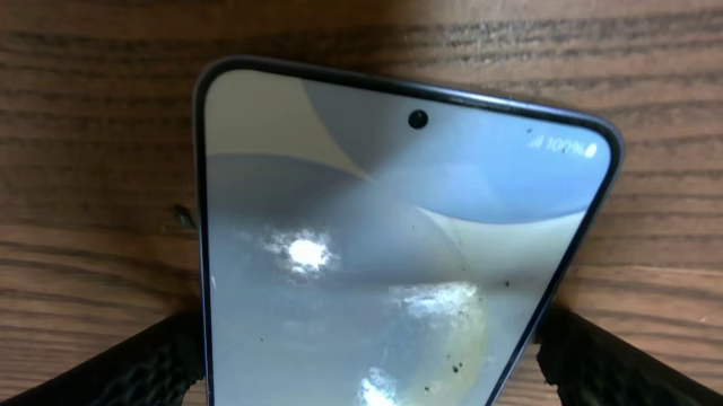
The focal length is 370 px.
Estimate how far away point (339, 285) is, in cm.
8.0
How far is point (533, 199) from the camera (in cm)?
7.4
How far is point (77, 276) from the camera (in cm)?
8.8
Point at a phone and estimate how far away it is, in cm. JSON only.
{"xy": [402, 195], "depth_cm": 7.2}
